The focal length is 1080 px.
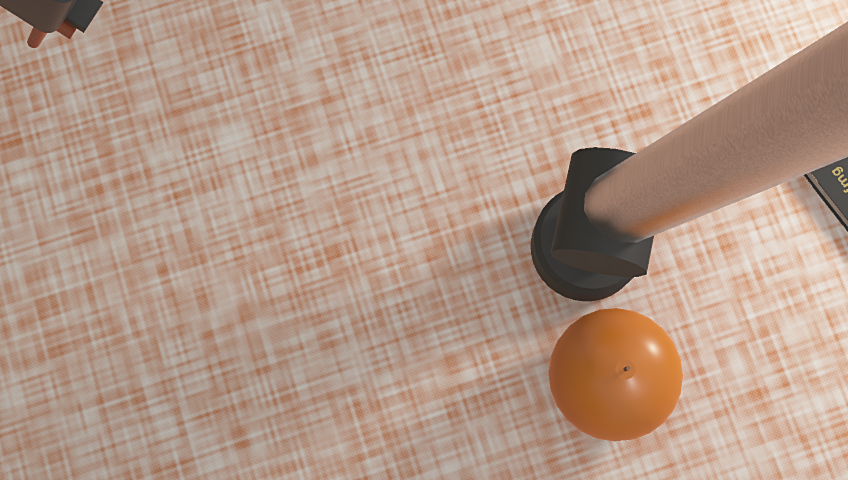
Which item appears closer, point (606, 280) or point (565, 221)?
point (565, 221)

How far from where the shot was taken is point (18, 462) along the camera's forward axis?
0.716 m

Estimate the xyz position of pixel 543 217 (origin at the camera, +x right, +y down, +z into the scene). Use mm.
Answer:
(79, -15, 709)

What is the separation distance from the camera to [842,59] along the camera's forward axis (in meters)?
0.355

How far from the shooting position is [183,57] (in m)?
0.771

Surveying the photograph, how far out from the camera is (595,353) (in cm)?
65.2

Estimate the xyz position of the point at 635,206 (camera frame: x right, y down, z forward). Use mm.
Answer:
(107, -17, 545)

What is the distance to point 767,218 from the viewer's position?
0.742 m

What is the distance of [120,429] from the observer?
2.359 feet

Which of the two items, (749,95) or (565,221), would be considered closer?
(749,95)

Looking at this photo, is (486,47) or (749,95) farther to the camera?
(486,47)

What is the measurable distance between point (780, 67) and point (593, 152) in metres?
0.218

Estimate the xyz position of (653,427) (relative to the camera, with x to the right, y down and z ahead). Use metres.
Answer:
(0.141, 0.115, 0.662)

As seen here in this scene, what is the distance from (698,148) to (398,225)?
1.028 ft

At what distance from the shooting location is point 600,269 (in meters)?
0.643

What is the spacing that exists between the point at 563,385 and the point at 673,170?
211mm

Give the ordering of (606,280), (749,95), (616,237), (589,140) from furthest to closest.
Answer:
(589,140) > (606,280) > (616,237) > (749,95)

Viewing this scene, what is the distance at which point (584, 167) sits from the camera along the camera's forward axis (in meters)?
0.621

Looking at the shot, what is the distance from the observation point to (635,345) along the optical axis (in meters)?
0.651

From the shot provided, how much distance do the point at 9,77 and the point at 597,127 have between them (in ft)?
1.375

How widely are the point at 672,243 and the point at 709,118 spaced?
0.293m

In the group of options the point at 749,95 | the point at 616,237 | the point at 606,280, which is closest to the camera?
the point at 749,95

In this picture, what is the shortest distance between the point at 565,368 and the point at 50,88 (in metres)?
0.413
